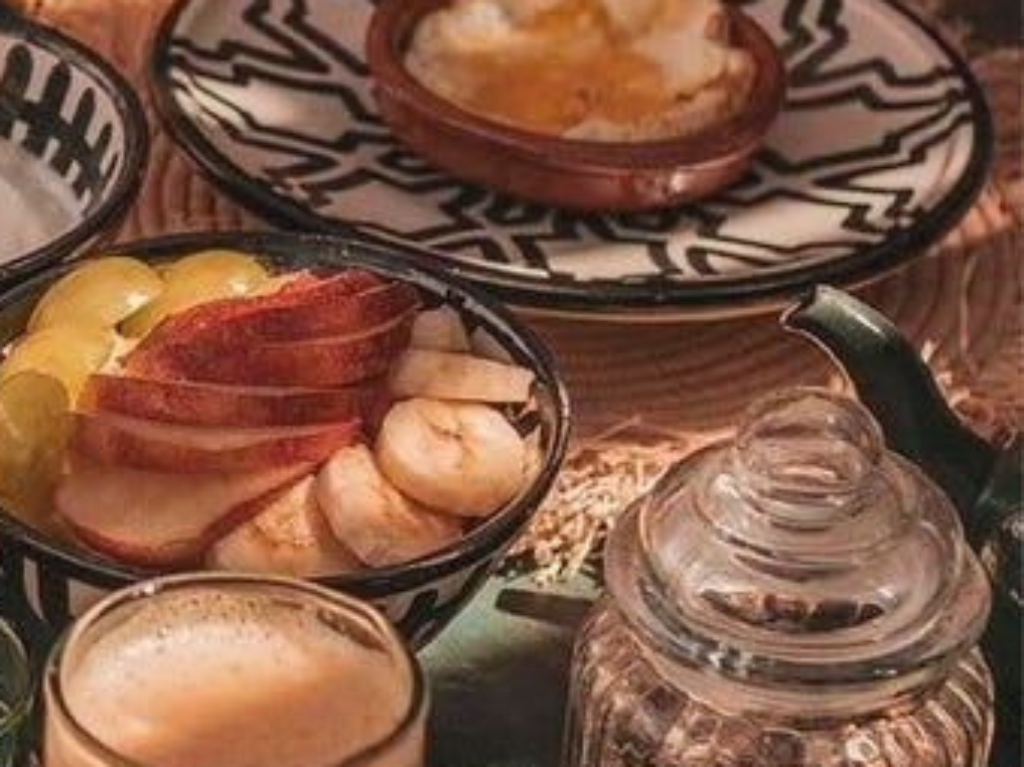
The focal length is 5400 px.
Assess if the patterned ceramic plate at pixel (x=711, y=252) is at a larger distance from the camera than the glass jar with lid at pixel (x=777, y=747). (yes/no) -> yes
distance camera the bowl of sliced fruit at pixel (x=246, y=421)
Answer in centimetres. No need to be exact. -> 123 cm or so.
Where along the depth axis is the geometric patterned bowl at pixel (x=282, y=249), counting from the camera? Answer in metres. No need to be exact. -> I'd say 1.31 m.
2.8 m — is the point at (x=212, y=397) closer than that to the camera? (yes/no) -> yes
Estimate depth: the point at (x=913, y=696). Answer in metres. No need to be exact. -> 1.16 m or so.
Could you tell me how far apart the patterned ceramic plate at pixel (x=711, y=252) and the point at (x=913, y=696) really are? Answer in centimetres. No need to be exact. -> 30 cm
